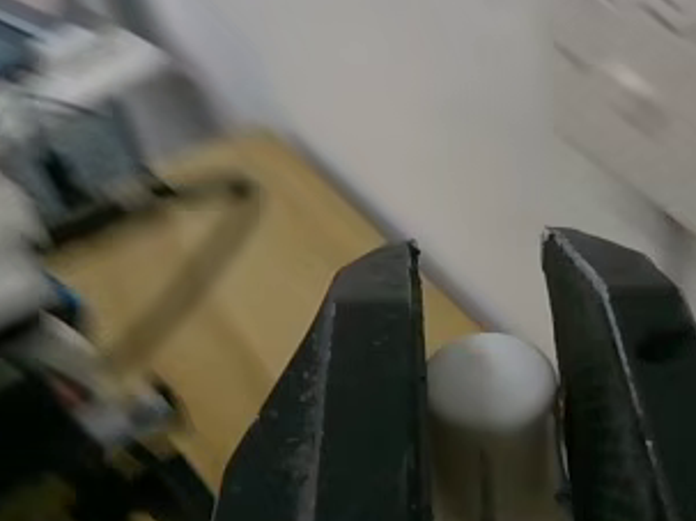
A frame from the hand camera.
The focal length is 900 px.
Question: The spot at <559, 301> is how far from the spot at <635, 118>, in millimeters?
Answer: Roughly 146 mm.

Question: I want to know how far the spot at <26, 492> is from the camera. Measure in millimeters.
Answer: It's roughly 219 mm from the lens.

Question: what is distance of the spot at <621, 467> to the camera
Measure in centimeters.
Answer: The depth is 7.1 cm.

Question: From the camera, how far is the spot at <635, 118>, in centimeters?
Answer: 22.3 cm.

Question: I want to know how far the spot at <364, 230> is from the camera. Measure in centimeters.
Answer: Looks like 57.7 cm.

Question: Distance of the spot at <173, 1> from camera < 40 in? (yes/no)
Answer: yes

